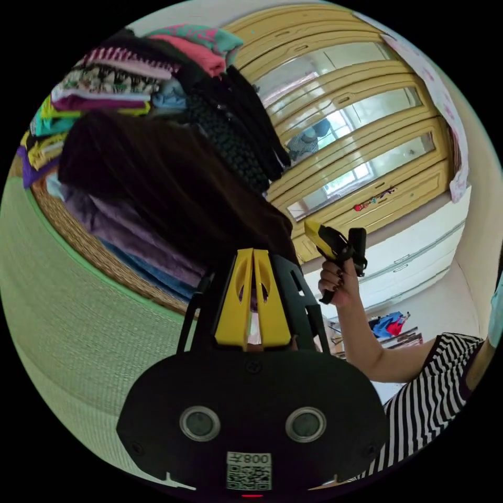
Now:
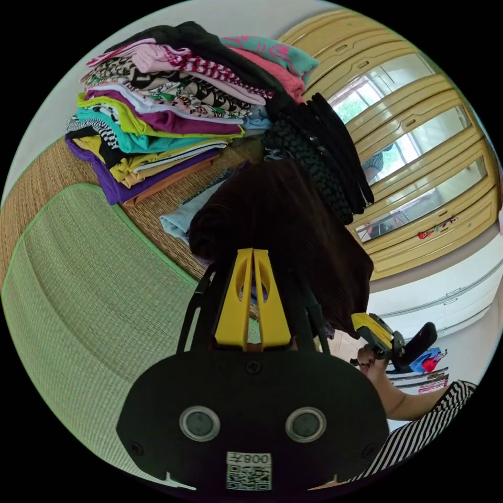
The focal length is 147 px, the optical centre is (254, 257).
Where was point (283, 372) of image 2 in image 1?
on the gripper
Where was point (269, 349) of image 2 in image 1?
on the gripper
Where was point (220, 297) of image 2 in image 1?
on the gripper
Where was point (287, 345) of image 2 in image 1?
on the gripper
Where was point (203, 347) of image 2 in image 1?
on the gripper
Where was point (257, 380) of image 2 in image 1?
on the gripper
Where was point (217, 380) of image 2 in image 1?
on the gripper
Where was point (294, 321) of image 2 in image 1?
on the gripper
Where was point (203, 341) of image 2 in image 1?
on the gripper
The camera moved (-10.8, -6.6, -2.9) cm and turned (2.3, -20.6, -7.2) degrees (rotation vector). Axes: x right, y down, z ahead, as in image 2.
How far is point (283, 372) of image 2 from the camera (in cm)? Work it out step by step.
Same point in image 1: it moves with the camera, so can't triangulate
Depth ~ 4.4 cm
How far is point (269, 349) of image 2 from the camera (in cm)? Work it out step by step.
Same point in image 1: it moves with the camera, so can't triangulate
Depth ~ 6.1 cm
